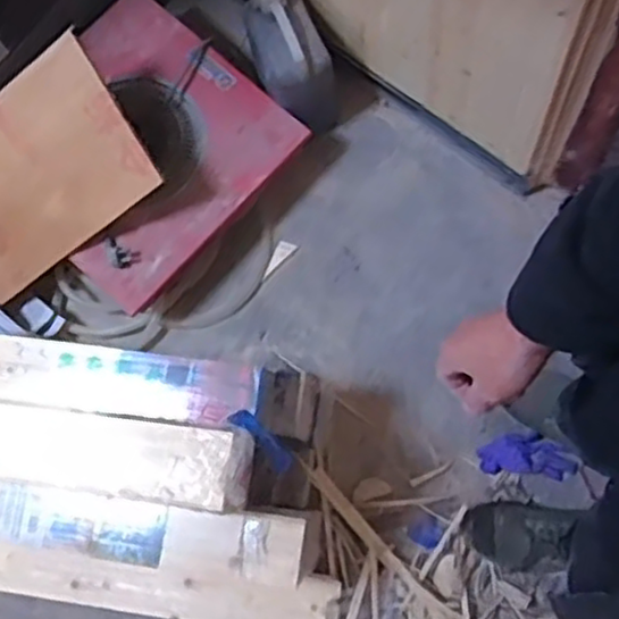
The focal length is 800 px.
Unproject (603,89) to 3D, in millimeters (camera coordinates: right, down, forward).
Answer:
(429, -321, 1150)

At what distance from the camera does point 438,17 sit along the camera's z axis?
3.922ft

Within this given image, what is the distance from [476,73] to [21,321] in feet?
3.146

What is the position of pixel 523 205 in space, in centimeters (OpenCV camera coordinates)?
(41.2, -20.1, 153.0)

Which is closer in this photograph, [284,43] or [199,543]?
[199,543]

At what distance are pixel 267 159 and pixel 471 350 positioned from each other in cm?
87.5

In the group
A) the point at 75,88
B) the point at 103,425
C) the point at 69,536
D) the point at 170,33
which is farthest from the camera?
the point at 170,33

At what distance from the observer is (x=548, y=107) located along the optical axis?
119.5cm

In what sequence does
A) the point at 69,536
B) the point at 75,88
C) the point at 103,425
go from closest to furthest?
the point at 103,425
the point at 69,536
the point at 75,88

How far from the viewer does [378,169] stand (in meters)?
1.603

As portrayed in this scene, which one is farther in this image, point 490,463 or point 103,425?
point 490,463

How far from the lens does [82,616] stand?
4.851 feet

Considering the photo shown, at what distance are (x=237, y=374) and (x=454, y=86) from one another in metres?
0.613

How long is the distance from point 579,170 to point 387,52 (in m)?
0.410

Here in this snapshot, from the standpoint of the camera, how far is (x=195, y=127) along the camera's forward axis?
149.0cm

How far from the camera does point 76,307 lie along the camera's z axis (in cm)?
156.8

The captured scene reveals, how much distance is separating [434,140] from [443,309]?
13.93 inches

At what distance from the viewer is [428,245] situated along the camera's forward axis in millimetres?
1543

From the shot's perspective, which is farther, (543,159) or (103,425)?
(543,159)

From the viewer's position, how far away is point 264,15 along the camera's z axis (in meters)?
1.410

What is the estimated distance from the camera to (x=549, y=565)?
1.303 meters

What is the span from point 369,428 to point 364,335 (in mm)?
176

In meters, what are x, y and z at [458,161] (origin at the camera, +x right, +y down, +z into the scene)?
(0.297, -0.295, 1.584)
